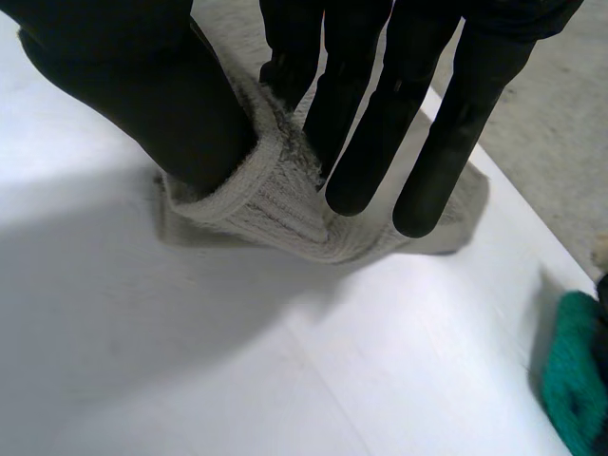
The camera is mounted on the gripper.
Estimate the distance from the camera to the spot at pixel (516, 403). [cm] Tell me briefly.
Looks like 21.5 cm.

I'm wondering how far the spot at pixel (540, 424) is from the spot at pixel (528, 215). [cm] Tell me briefly.
Looks like 36.9 cm.

Give an estimate of the distance between the spot at pixel (478, 322) and the spot at pixel (516, 403). [cm] Tell me briefly.
4.9 cm or so.

Depth to the spot at pixel (478, 322), please. [cm] Tell me briefly.
It's 24.1 cm away.

Compare the depth of the spot at pixel (540, 424) and the spot at pixel (102, 197). Which is farther? Tell me briefly.
I'd go with the spot at pixel (540, 424).

As seen in the photo, which lies farther from the camera: the spot at pixel (438, 394) or the spot at pixel (136, 245)? Tell me briefly.
The spot at pixel (438, 394) sits farther back.

Find the distance between the spot at pixel (102, 197) and the spot at pixel (438, 394). [cm] Tell me briefly.
They're about 16.9 cm apart.

i need the depth for the spot at pixel (528, 215)
[cm] Tell me briefly.
51.6 cm from the camera.

